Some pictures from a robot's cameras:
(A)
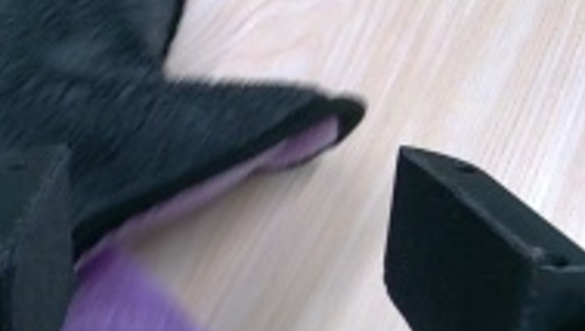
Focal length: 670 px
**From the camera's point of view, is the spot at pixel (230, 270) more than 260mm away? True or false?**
False

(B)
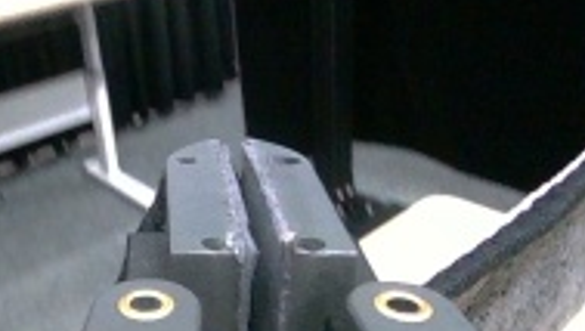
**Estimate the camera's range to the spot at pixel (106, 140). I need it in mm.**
2285mm

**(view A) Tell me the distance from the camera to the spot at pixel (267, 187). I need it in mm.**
222mm

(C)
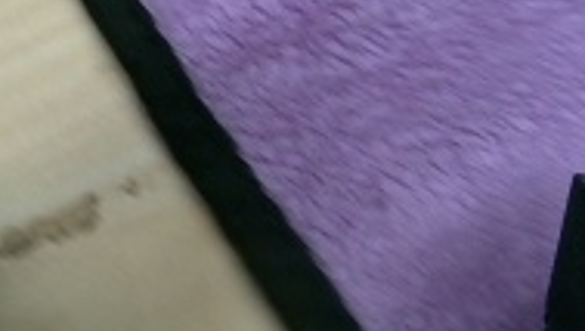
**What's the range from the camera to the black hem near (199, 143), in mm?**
115mm

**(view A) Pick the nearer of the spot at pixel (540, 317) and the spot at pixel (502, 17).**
The spot at pixel (540, 317)

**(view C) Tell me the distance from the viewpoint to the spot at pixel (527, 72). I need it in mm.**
131mm

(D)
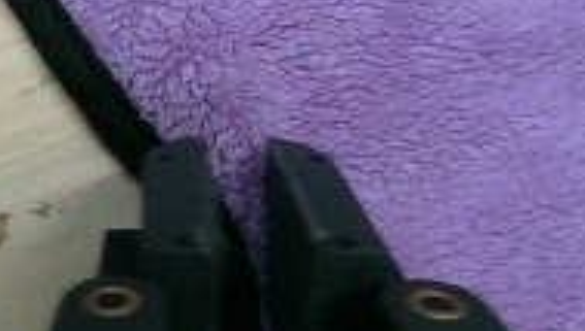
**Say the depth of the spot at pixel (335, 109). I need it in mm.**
134mm

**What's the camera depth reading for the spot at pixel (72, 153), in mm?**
115mm

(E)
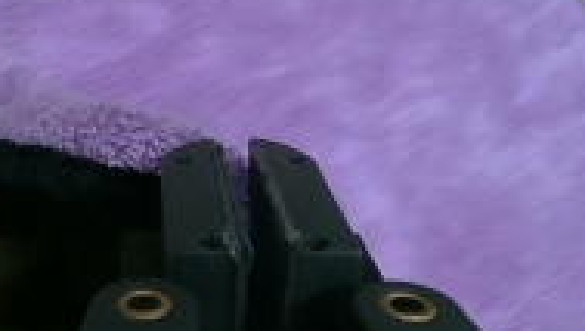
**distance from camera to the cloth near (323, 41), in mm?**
256mm

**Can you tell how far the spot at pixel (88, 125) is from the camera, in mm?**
125mm

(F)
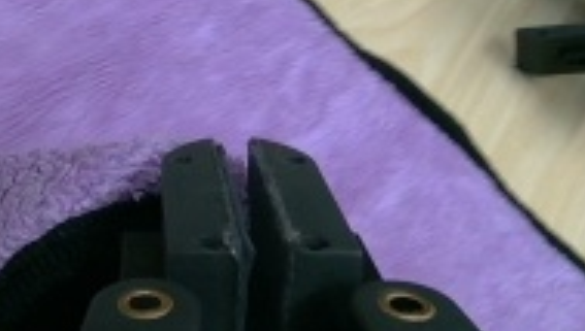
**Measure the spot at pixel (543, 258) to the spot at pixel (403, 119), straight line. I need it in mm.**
75mm

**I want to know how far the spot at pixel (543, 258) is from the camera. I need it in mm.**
280mm

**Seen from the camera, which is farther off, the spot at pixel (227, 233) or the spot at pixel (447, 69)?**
The spot at pixel (447, 69)

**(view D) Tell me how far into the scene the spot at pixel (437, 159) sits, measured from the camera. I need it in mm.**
135mm

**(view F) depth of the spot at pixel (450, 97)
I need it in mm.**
305mm

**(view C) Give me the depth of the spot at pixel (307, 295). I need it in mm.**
109mm

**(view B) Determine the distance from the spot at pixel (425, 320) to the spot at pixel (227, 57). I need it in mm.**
3080mm

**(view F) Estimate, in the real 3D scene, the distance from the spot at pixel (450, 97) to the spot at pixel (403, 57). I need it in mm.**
26mm

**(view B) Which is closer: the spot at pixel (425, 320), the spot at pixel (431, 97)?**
The spot at pixel (425, 320)

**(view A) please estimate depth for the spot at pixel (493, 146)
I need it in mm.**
244mm

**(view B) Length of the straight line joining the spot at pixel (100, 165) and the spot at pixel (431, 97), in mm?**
1304mm

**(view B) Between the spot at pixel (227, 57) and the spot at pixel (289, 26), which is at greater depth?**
The spot at pixel (227, 57)

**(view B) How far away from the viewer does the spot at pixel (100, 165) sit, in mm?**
2350mm

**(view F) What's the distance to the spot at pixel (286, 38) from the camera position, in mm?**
269mm

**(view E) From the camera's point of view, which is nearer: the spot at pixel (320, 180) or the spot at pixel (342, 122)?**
The spot at pixel (320, 180)

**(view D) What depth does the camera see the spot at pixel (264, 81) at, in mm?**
132mm

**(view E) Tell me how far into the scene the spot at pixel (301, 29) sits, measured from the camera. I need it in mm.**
254mm

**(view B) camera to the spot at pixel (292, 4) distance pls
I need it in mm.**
1510mm

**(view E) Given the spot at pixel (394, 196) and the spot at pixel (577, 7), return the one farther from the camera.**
The spot at pixel (577, 7)

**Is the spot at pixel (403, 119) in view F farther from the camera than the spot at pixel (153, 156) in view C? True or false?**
True

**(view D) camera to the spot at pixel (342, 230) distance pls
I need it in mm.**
81mm

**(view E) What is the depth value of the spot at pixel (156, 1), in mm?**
225mm

